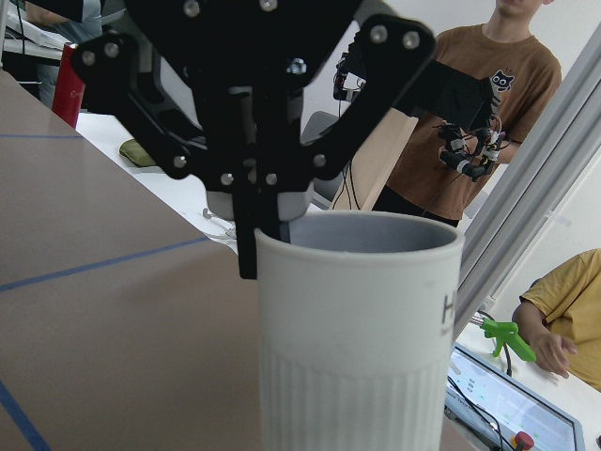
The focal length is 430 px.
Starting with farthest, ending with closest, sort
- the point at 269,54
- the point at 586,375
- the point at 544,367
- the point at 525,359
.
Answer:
the point at 586,375
the point at 544,367
the point at 525,359
the point at 269,54

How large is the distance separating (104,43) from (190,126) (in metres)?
0.042

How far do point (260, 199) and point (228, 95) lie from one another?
41 millimetres

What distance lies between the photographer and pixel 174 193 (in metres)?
1.112

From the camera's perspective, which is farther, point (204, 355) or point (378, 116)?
point (204, 355)

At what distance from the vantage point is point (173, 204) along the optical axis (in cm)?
106.1

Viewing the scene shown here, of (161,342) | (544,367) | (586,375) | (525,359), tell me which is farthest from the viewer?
(586,375)

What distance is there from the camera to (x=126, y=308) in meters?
0.549

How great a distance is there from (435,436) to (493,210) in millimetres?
389

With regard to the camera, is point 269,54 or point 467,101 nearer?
point 269,54

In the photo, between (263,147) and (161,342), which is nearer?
(263,147)

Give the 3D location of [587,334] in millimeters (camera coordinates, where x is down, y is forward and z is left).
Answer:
(314, 1235, -816)

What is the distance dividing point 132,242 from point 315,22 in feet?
1.996

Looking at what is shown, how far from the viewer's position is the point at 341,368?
0.149 metres

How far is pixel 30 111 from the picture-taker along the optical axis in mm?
946

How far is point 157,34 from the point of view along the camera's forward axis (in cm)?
14.8

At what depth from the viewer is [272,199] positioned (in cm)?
16.9

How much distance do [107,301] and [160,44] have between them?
471 mm

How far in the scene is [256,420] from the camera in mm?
482

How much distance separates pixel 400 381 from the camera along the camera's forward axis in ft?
0.492

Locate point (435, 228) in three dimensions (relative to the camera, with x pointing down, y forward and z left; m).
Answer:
(0.002, 0.187, -0.058)

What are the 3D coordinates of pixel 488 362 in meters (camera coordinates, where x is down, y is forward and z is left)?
(0.298, 0.937, -0.404)

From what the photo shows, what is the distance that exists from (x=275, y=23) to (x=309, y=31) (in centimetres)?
1.1
